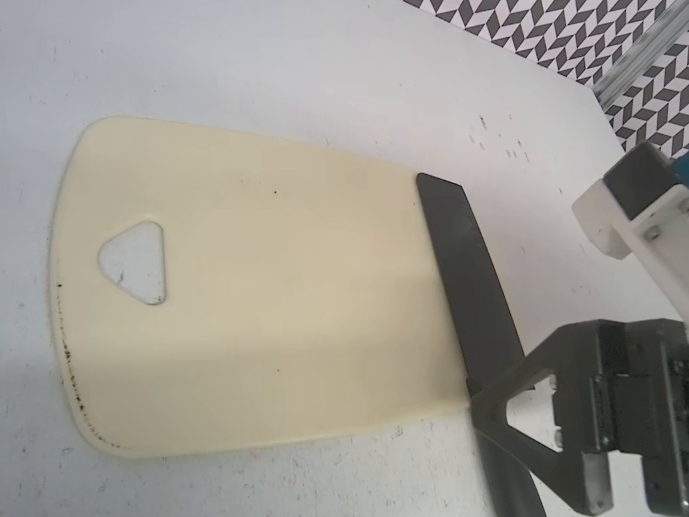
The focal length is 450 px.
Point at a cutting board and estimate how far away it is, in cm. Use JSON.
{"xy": [285, 335], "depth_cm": 26.3}
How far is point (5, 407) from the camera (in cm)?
18.3
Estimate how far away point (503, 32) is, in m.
0.679
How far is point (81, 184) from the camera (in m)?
0.243
